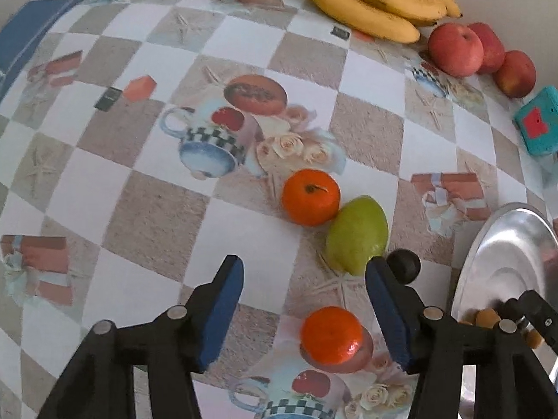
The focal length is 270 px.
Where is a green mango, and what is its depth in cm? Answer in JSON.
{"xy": [358, 232], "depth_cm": 15.2}
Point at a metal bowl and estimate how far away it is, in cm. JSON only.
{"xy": [516, 254], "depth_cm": 21.5}
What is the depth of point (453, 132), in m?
0.245
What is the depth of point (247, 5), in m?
0.246
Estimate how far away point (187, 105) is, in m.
0.194
